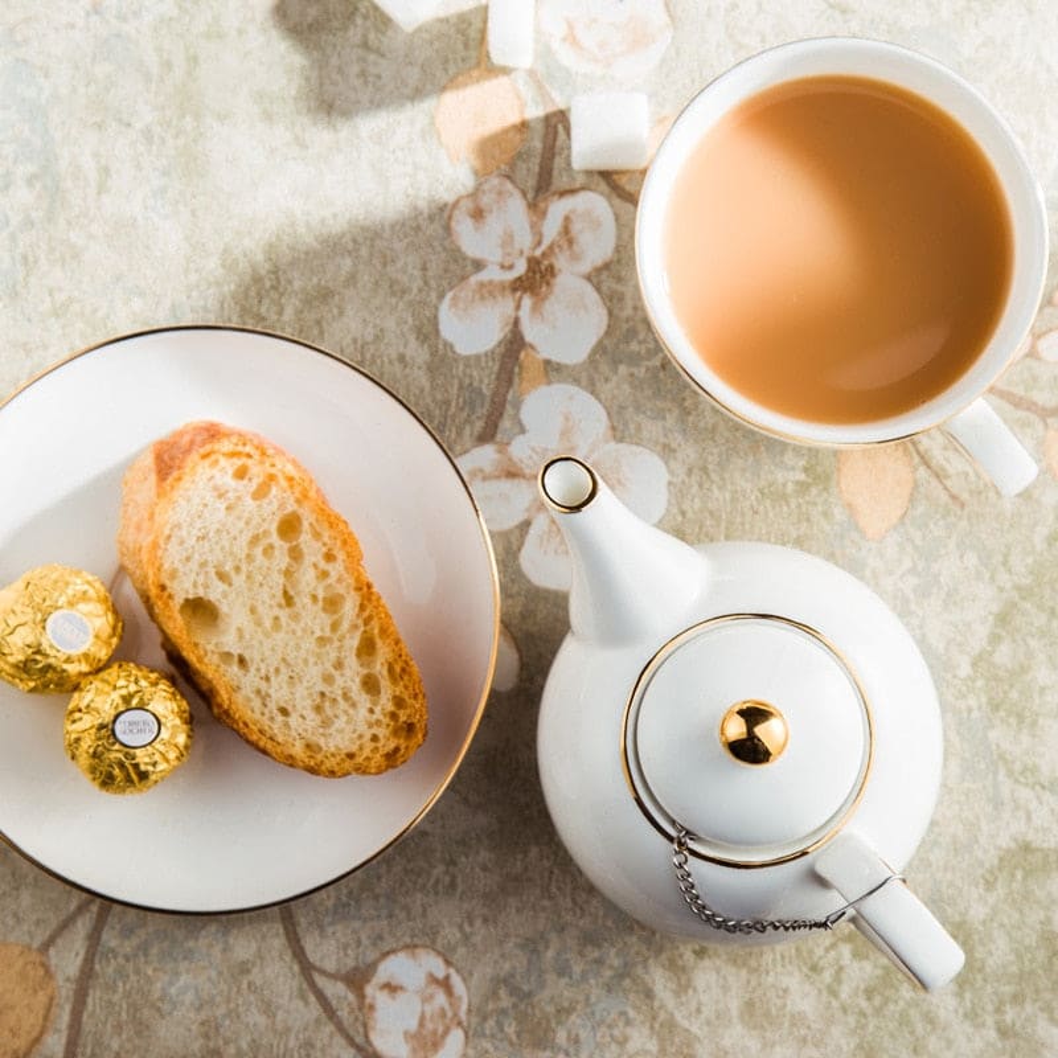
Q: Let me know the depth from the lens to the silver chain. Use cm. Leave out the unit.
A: 38.0
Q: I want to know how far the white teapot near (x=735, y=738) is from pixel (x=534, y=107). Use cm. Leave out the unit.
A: 19.9
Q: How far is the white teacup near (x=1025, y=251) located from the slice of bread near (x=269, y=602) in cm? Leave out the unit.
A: 20.3
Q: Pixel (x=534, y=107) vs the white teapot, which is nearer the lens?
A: white teapot
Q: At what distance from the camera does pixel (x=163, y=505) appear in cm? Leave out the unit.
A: 42.4
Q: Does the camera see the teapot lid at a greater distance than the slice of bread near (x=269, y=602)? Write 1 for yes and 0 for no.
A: 0
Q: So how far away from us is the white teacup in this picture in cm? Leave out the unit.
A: 40.5
